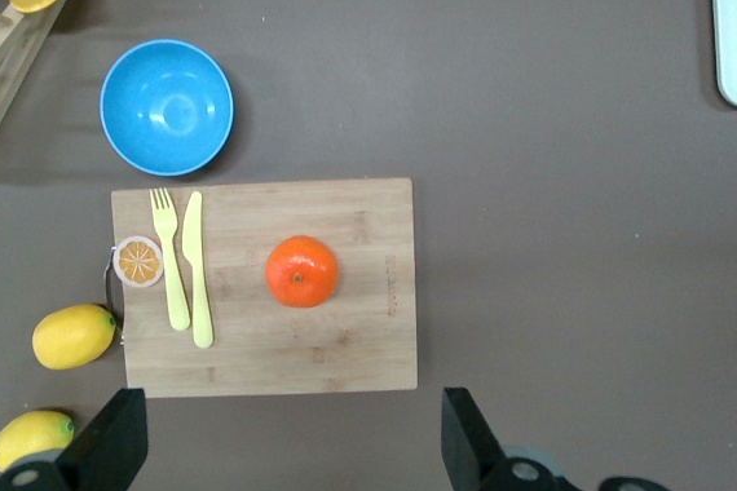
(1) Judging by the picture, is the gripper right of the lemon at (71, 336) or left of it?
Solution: right
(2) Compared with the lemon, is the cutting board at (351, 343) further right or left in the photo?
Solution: right
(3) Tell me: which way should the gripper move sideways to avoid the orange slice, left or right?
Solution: right
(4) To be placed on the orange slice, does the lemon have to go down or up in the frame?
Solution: up
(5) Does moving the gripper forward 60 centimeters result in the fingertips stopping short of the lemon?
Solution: no
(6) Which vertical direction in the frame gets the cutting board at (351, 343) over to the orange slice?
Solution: up
